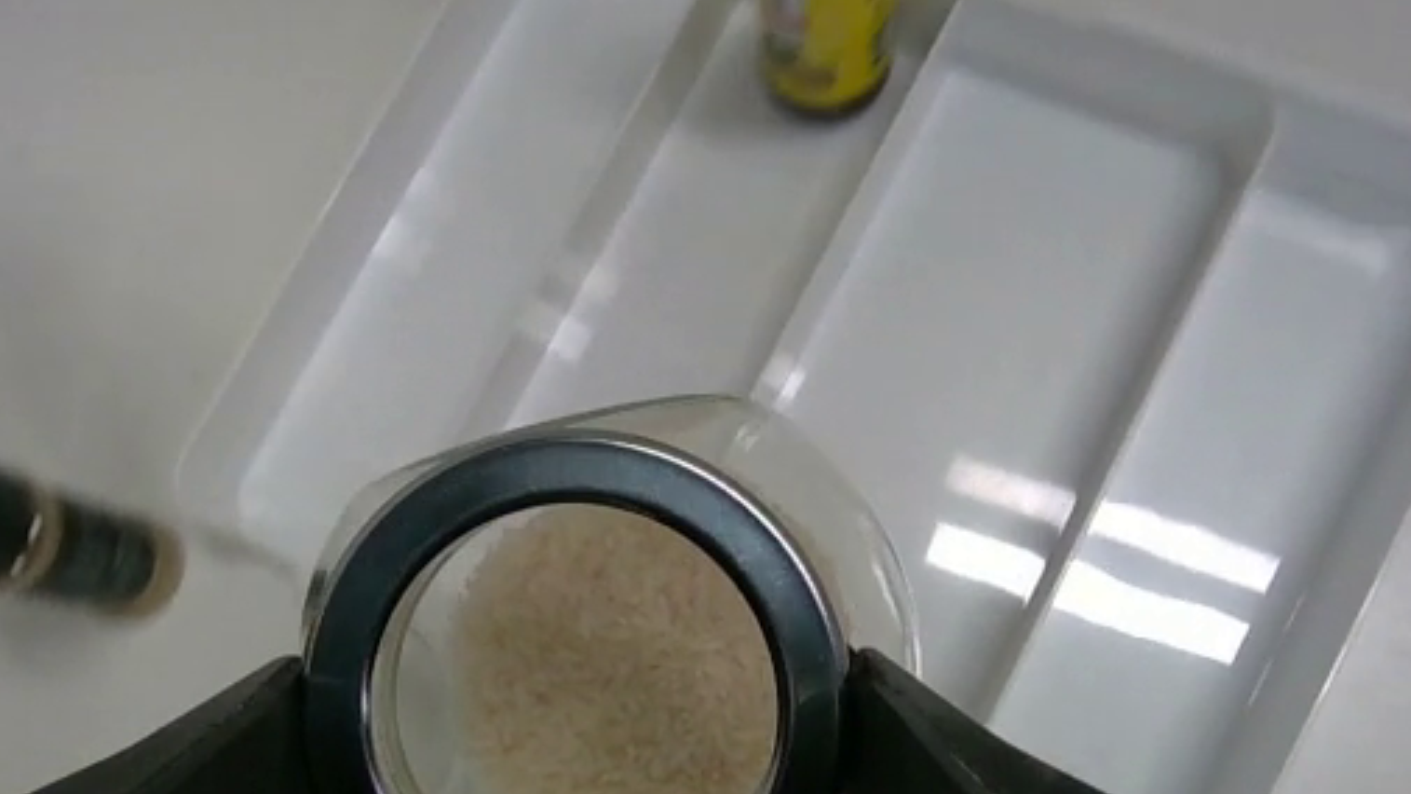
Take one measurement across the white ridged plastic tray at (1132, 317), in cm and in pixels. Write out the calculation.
Actual span ≈ 35.1 cm
Edges: (346, 190), (1405, 508)
Span in the image = √((1405 - 346)² + (508 - 190)²) = 1106 px
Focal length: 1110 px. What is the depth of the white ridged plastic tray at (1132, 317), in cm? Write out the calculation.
Depth = focal length · actual span / span in the image = 1110 · 35.1 / 1106 = 35.2 cm
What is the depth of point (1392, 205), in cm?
33.1
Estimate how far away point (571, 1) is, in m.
0.406
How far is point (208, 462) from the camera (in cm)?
38.6
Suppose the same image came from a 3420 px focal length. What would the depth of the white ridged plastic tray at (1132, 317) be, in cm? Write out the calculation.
Depth = focal length · actual span / span in the image = 3420 · 35.1 / 1106 = 108.5 cm
